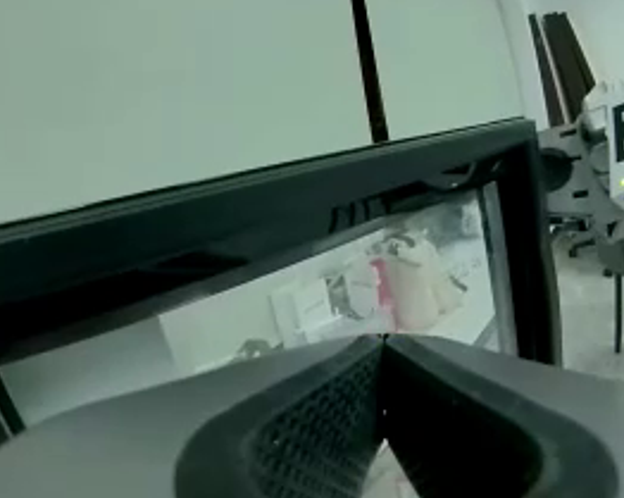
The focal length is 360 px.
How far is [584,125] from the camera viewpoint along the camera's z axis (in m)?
0.232

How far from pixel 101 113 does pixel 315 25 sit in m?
0.769

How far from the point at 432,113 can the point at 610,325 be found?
1313 mm

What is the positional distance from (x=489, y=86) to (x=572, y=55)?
922mm

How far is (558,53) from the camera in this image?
6.717 ft

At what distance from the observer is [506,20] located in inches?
82.26

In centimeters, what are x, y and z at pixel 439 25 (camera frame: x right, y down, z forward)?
(64.2, -115.8, 154.9)

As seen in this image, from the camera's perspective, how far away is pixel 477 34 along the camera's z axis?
1828 mm

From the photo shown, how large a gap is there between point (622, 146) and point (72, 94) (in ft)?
3.095

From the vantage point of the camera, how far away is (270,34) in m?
0.993

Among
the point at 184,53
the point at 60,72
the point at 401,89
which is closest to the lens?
the point at 60,72

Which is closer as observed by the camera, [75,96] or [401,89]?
[75,96]

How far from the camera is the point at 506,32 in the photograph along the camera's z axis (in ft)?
6.969

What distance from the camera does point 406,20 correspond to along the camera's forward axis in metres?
1.378

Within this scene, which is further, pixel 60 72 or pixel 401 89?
pixel 401 89

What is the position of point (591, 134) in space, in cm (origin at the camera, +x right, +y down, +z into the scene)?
(22.4, -8.3, 22.5)

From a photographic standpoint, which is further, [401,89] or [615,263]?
[401,89]

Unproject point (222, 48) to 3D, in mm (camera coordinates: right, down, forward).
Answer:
(-269, -542, 907)

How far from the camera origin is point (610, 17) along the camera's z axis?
6.707ft

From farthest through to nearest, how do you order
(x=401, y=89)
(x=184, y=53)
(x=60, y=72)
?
(x=401, y=89) > (x=184, y=53) > (x=60, y=72)

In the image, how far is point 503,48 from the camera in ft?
6.847

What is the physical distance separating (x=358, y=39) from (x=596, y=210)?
128.3cm

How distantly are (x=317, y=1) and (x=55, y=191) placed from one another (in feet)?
3.337
